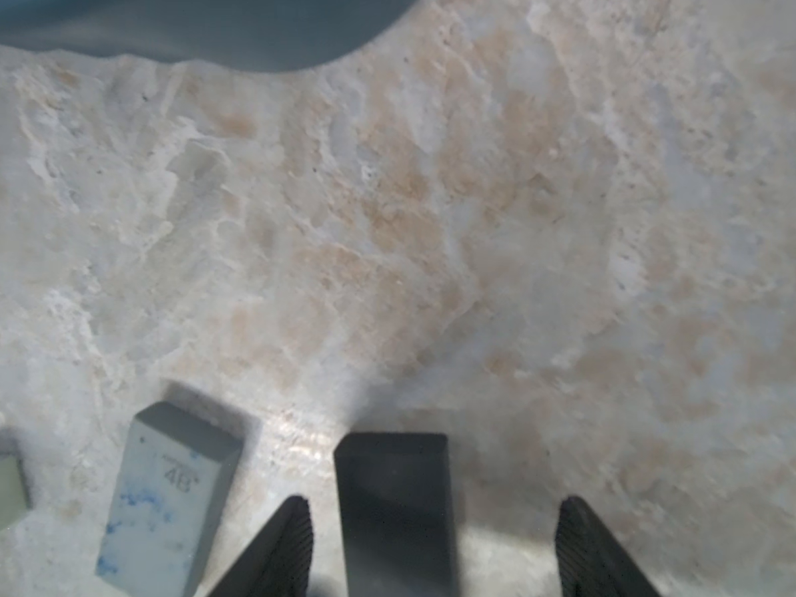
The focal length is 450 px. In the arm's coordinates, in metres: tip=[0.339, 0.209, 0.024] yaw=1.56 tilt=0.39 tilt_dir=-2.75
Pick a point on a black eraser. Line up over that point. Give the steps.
Black eraser: at (395, 477)
Where the gripper would land: (442, 518)
Gap right in the picture ≈ -0.010 m
Gap up in the picture ≈ 0.008 m
Picture right, in the arm's axes = (cos(yaw), sin(yaw)) = (cos(1.56), sin(1.56)) = (0.011, 1.000)
Picture up, in the arm's axes = (-sin(yaw), cos(yaw)) = (-1.000, 0.011)
Move = gap right × picture right + gap up × picture up = -0.010 × (0.011, 1.000) + 0.008 × (-1.000, 0.011) = (-0.008, -0.010) m
Goal = tip + move = (0.339, 0.209) + (-0.008, -0.010) = (0.331, 0.199) m
Length of the move = √((-0.008)² + (-0.010)²) = 0.013 m
Lined up already (within 0.02 m)? 0.013 < 0.02, so yes
